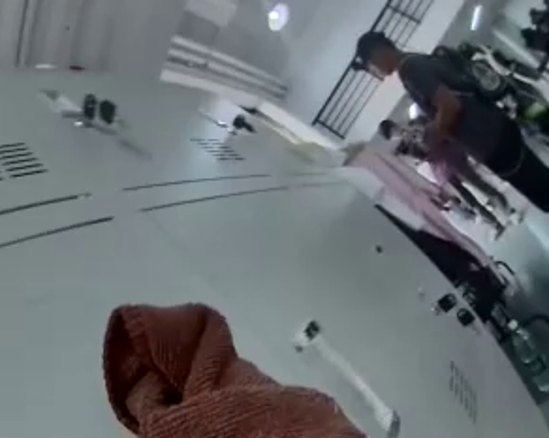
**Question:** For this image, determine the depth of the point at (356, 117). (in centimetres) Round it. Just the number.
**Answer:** 657

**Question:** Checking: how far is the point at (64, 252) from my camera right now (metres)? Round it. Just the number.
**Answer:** 0.13

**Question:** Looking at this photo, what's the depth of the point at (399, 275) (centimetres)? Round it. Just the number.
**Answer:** 43

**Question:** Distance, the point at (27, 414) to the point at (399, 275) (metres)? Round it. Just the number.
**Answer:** 0.46

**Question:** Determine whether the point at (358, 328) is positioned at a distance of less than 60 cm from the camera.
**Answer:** Yes.

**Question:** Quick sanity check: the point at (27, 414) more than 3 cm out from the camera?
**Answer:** Yes.

